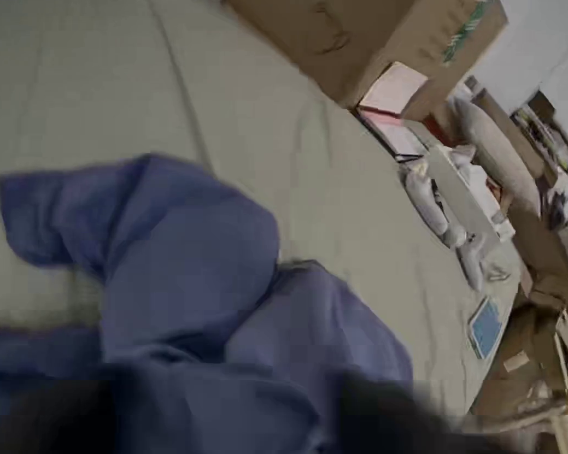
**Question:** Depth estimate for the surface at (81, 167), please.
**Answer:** ~237 millimeters

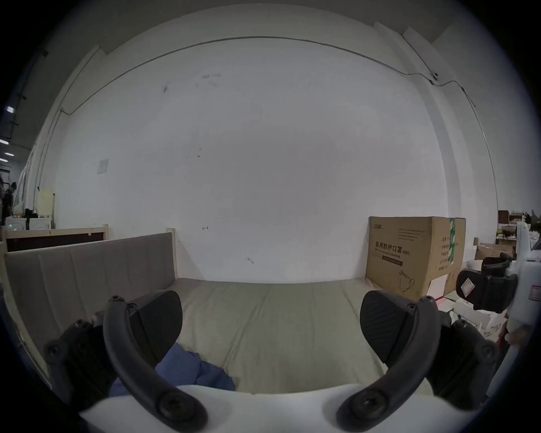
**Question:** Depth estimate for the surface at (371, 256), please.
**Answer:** ~1075 millimeters

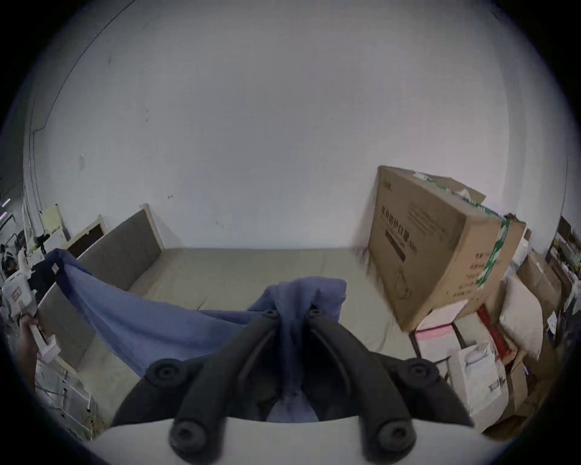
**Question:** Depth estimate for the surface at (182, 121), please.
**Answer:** ~707 millimeters

